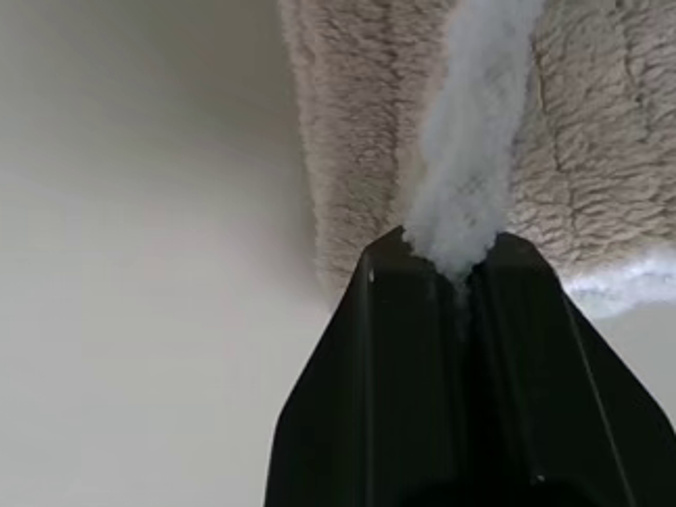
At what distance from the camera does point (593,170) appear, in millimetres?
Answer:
99 millimetres
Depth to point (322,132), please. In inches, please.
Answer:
4.4 inches
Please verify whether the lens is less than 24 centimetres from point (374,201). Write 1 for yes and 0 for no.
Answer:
1
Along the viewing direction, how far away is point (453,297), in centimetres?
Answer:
7.6 centimetres
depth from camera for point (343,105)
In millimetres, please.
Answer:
108 millimetres
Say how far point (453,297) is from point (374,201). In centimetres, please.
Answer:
3.9 centimetres
